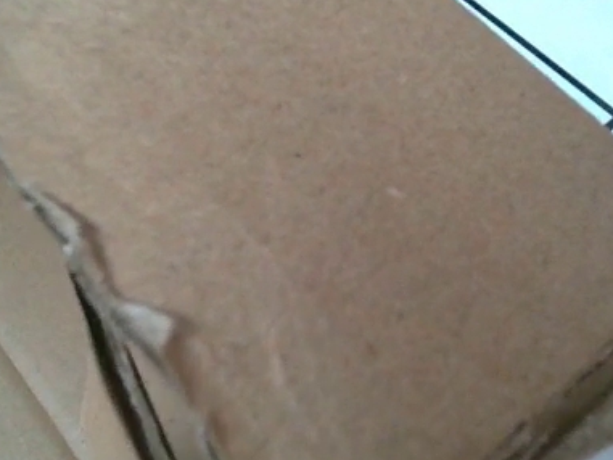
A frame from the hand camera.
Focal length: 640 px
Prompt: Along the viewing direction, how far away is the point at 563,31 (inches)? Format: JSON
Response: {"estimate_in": 11.4}

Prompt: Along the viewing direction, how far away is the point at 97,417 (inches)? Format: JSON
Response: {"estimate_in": 7.6}

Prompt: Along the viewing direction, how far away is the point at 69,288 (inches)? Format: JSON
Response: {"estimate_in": 8.5}

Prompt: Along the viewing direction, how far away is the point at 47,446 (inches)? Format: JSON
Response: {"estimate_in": 7.5}

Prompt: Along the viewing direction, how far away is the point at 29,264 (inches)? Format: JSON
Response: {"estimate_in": 8.7}

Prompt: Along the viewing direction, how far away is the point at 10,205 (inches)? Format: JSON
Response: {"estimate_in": 9.1}

